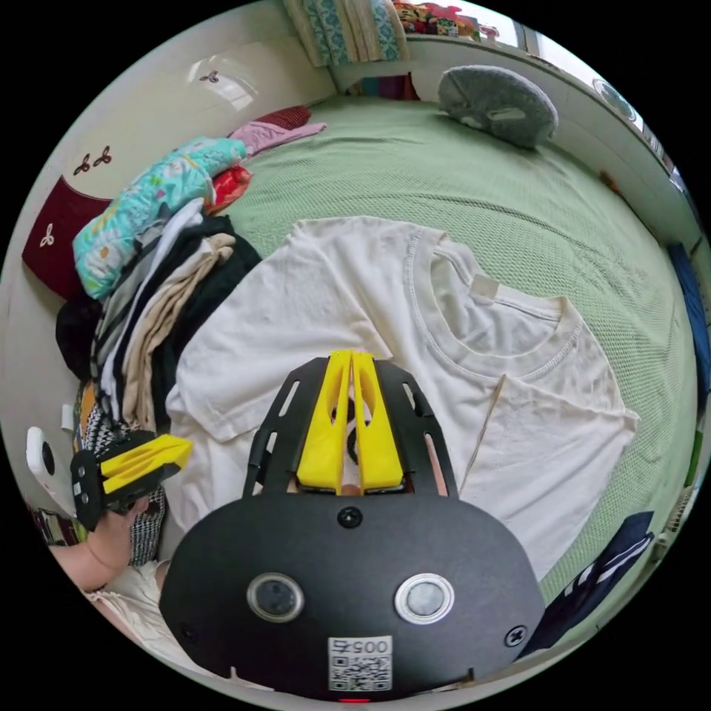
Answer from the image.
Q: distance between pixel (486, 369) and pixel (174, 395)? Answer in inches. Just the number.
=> 13.6
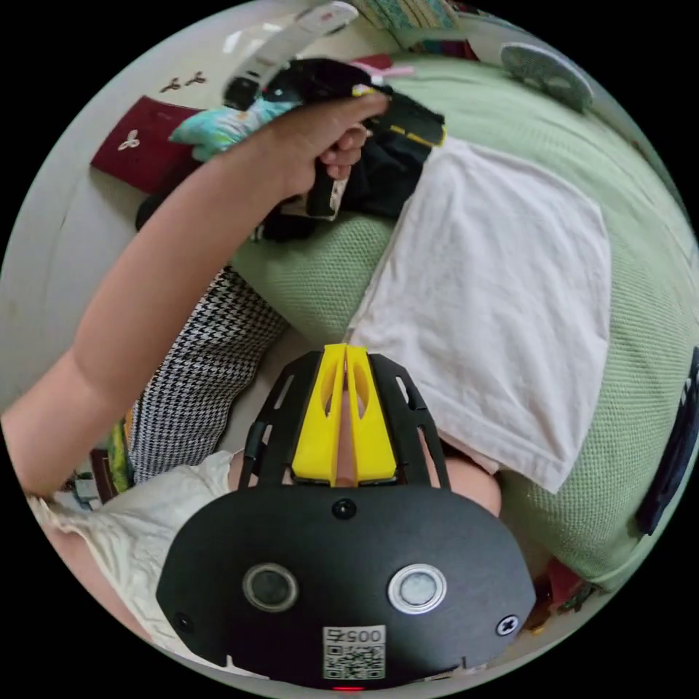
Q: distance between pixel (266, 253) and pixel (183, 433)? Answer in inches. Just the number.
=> 35.9
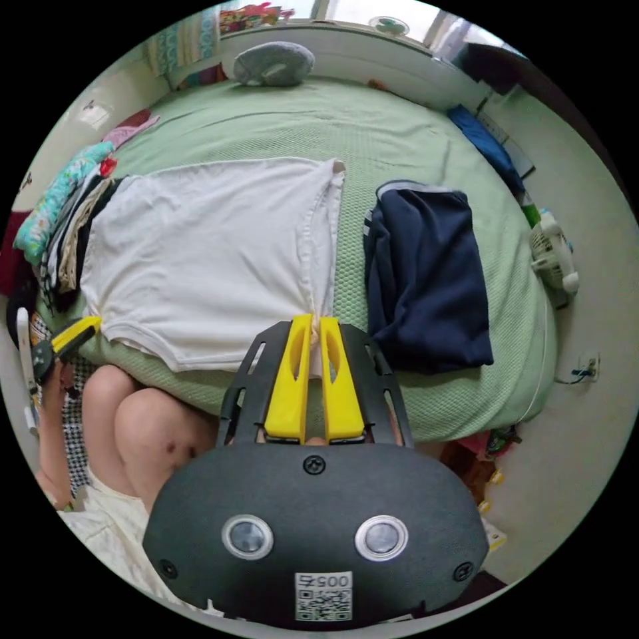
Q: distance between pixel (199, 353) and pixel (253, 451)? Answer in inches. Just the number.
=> 8.6
